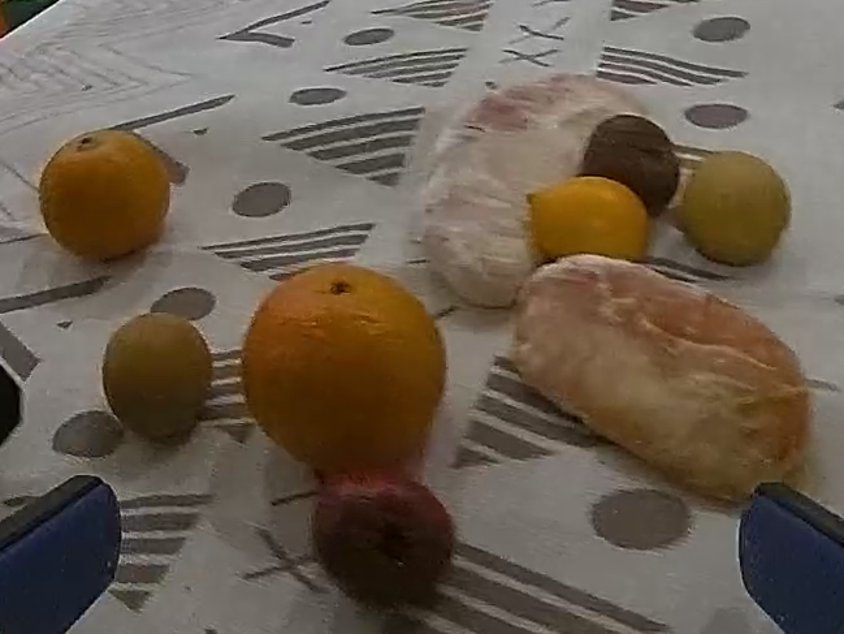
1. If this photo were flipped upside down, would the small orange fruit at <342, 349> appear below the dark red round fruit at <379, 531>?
yes
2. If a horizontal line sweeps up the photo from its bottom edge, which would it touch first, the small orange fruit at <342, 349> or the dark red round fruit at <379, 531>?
the dark red round fruit
